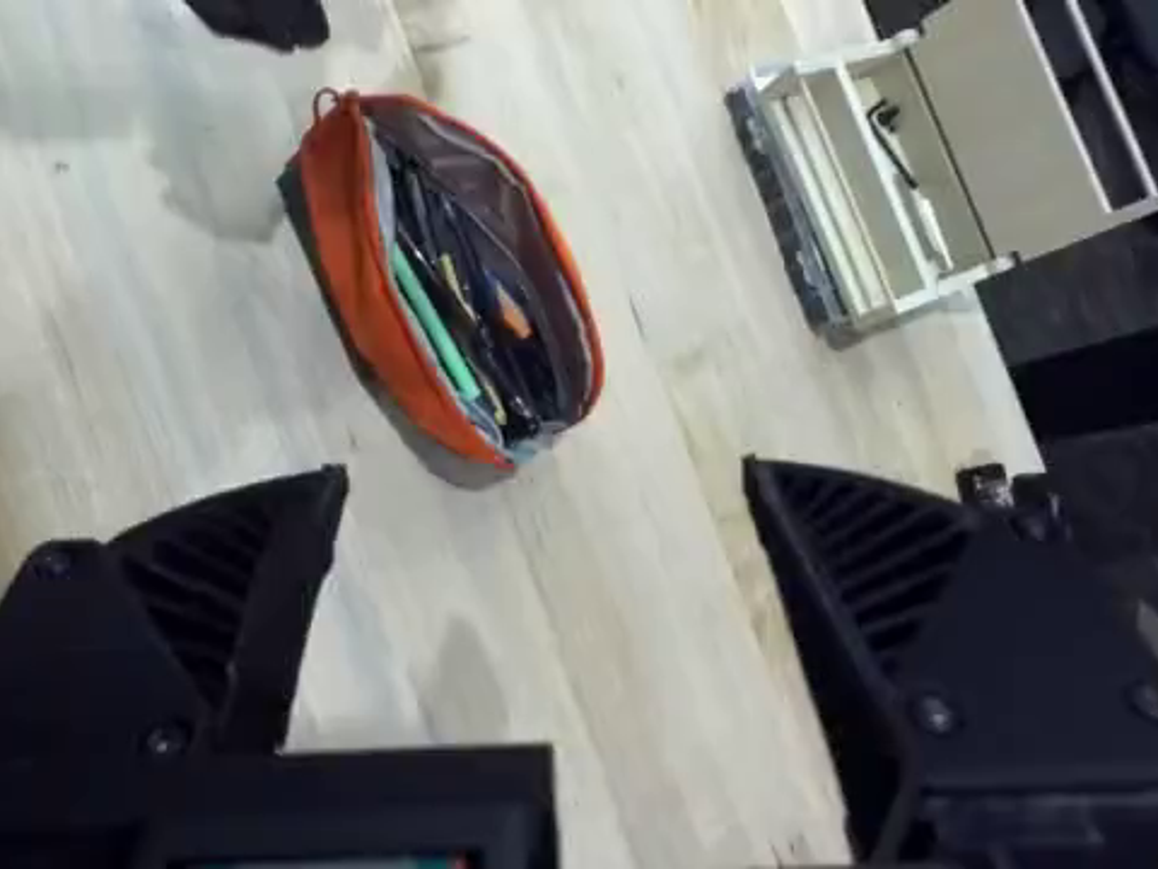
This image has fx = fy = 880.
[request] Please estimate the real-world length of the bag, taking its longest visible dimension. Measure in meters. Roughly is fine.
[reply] 0.22 meters
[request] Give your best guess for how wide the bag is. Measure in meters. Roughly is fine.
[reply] 0.14 meters
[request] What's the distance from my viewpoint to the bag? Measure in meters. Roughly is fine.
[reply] 0.52 meters
